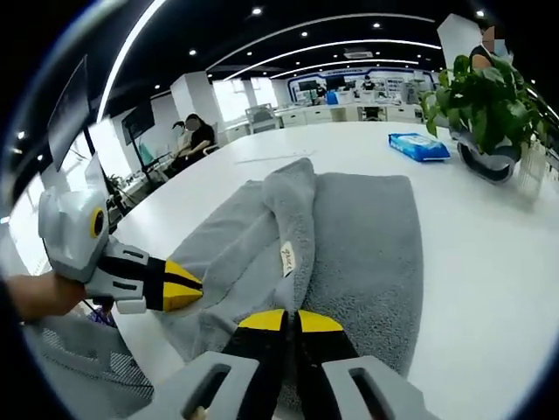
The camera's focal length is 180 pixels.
Question: In the actual world, the surface at (x=264, y=112) is how far from the surface at (x=185, y=101)?
Answer: The distance from the surface at (x=264, y=112) to the surface at (x=185, y=101) is 222.0 centimetres.

Question: If you stretched a string from the surface at (x=445, y=241) straight to the surface at (x=284, y=194), how long would it be?
Answer: The Euclidean distance from the surface at (x=445, y=241) to the surface at (x=284, y=194) measures 21.6 centimetres.

Question: How far off is the surface at (x=264, y=112) from whoever took this picture?
Answer: In camera coordinates, the surface at (x=264, y=112) has a depth of 243.5 centimetres.

Question: Which lies at the greater depth: the surface at (x=282, y=148) or the surface at (x=247, y=253)?
Answer: Looking at the surface at (x=282, y=148) and the surface at (x=247, y=253), the one further back is the surface at (x=282, y=148).

Question: How far is the surface at (x=410, y=190) located from the surface at (x=282, y=148)?
Answer: As the crow flies, the surface at (x=410, y=190) to the surface at (x=282, y=148) is 49.6 centimetres.

Question: I need the depth offset of the surface at (x=185, y=101) relative to the surface at (x=284, y=194), please.
Answer: Taking the surface at (x=284, y=194) as the reference, the surface at (x=185, y=101) is farther away by 272.0 centimetres.

Question: What depth would a depth sensor at the camera report for the surface at (x=445, y=241)?
Answer: The surface at (x=445, y=241) is at a depth of 15.9 centimetres.

